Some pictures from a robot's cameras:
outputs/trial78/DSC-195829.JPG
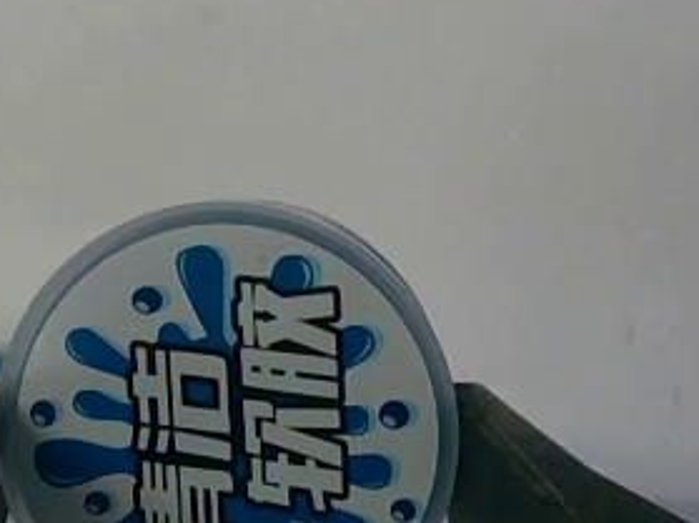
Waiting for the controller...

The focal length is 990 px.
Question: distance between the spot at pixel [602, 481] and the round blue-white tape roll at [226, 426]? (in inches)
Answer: 2

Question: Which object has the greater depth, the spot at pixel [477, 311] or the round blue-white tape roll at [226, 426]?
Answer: spot at pixel [477, 311]

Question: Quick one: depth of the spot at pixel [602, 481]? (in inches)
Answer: 4

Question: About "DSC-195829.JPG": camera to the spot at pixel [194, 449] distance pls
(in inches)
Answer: 5

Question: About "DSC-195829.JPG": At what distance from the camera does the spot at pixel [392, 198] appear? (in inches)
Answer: 19

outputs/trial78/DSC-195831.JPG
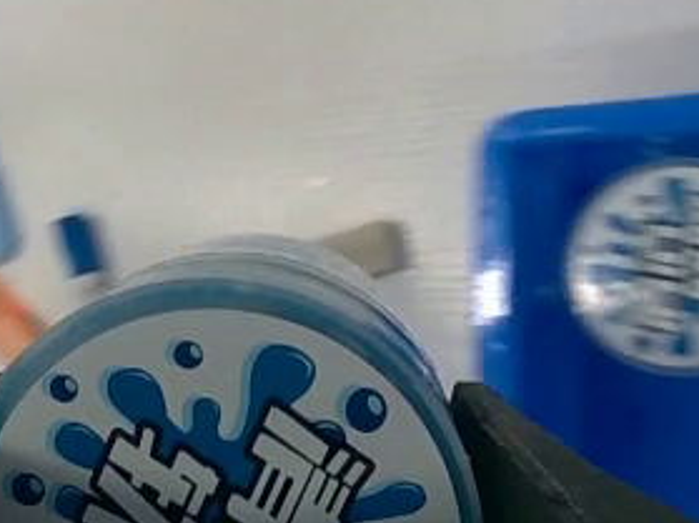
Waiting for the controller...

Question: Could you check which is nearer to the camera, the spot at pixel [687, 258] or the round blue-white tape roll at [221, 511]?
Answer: round blue-white tape roll at [221, 511]

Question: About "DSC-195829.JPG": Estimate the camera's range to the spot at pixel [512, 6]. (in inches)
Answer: 20

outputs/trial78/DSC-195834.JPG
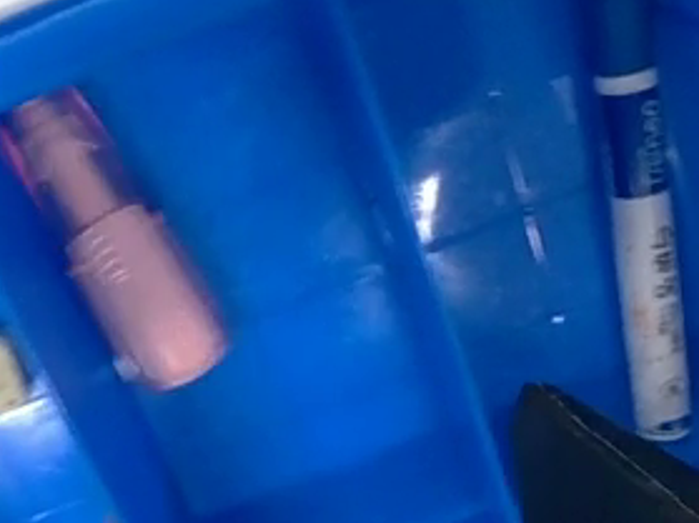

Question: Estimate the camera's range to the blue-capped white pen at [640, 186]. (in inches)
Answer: 10

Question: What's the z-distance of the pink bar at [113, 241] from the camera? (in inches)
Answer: 9

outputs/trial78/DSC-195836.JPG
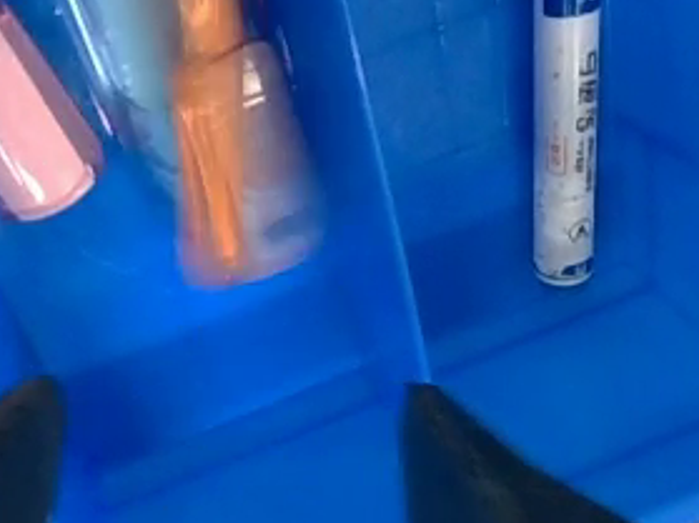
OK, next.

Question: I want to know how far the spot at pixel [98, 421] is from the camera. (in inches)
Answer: 10

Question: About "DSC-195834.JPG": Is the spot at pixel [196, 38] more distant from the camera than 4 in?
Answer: yes

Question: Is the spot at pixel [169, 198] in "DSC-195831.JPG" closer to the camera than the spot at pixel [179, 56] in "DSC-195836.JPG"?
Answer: no

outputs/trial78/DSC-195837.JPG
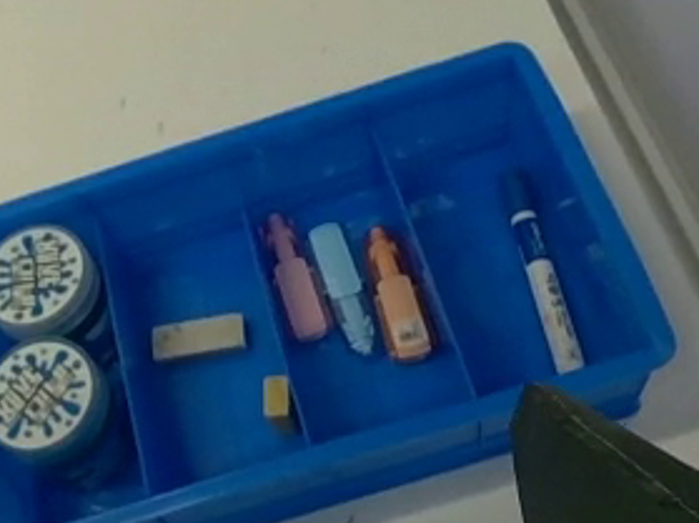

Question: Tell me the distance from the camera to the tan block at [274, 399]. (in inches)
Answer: 20

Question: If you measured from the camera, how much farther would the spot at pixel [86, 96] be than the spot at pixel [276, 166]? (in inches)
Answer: 4

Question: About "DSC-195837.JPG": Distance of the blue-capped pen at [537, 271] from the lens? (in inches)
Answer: 22

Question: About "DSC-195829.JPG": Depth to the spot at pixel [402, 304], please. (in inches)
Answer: 5

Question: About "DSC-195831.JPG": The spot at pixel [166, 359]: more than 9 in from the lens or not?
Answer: no

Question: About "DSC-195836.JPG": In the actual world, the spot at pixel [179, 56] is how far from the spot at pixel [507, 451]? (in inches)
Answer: 5

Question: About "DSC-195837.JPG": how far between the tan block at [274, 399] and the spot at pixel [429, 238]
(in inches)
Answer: 5

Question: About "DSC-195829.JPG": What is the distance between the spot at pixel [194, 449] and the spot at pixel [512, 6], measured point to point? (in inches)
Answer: 17

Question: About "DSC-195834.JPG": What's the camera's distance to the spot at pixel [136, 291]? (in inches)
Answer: 9

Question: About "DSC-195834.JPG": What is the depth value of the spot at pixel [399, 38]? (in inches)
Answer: 10

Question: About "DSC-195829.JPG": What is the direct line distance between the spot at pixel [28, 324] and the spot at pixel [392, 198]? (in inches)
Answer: 14

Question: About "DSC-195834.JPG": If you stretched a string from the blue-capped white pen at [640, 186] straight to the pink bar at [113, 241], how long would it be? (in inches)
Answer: 5

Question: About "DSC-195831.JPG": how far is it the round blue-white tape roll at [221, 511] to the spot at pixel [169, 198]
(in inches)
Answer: 14

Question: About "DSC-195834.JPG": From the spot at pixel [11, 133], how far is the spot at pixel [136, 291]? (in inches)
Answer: 2

